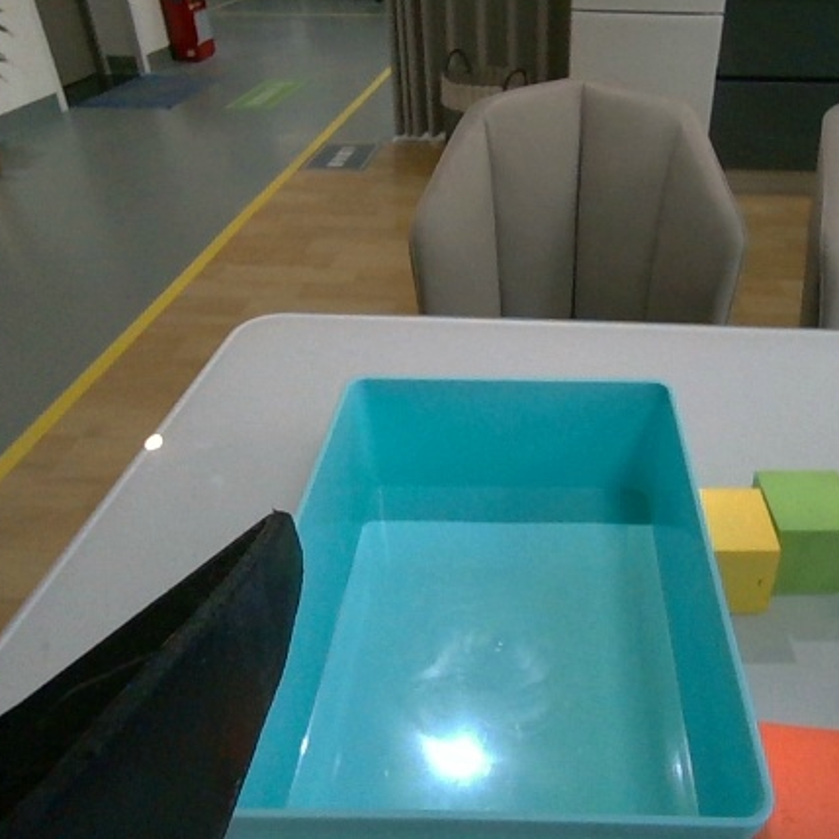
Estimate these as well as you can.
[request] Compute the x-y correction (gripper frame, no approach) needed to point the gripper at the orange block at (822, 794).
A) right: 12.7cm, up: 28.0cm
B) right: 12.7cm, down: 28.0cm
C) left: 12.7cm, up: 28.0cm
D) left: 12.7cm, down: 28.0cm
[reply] B
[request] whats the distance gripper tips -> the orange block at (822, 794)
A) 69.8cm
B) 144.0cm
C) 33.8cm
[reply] C
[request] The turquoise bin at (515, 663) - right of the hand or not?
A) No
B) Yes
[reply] A
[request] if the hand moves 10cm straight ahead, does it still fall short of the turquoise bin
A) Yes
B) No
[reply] A
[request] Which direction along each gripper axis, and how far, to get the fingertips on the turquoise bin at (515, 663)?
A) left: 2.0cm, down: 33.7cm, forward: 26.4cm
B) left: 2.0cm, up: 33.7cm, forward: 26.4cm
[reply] A
